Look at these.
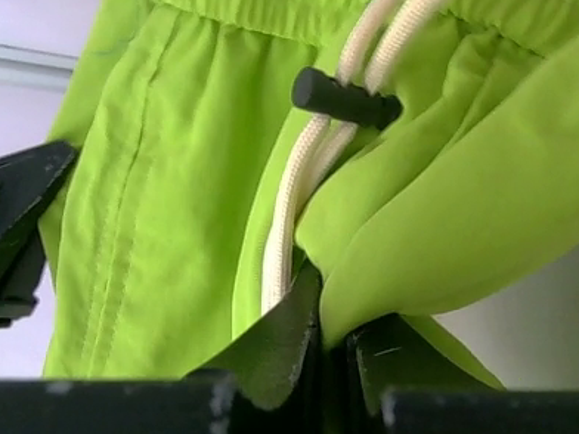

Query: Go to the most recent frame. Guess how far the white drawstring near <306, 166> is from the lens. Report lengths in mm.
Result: 144
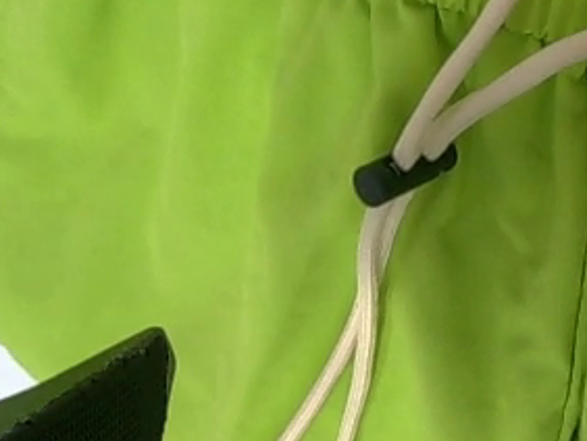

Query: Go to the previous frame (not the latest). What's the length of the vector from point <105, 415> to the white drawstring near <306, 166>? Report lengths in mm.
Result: 113
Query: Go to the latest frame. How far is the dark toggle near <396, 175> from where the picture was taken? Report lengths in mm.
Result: 176
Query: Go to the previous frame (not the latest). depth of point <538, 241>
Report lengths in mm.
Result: 128
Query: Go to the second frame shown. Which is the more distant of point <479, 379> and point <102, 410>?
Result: point <479, 379>
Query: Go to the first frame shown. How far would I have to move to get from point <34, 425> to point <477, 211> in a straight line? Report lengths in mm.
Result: 101
